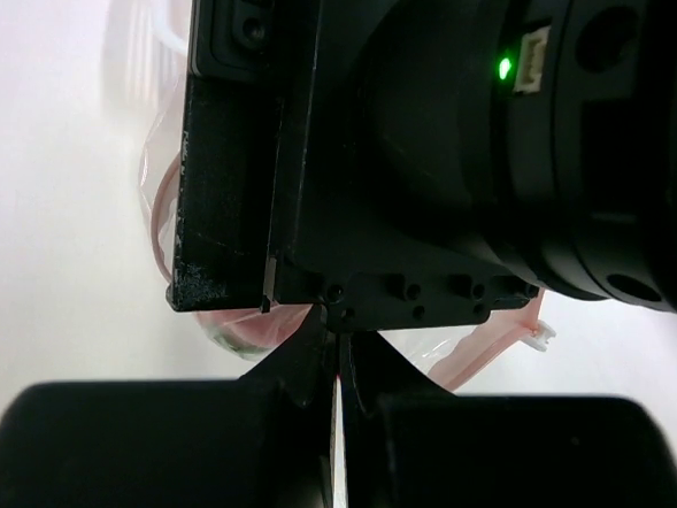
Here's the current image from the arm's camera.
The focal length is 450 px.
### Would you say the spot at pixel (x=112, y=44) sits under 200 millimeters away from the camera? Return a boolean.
False

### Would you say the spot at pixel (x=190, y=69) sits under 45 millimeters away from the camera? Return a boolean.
False

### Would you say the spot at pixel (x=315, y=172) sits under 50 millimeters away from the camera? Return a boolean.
False

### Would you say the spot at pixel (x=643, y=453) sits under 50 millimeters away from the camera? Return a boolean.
True

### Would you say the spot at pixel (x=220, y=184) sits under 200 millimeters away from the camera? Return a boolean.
True

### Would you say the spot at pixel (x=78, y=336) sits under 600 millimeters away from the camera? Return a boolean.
True

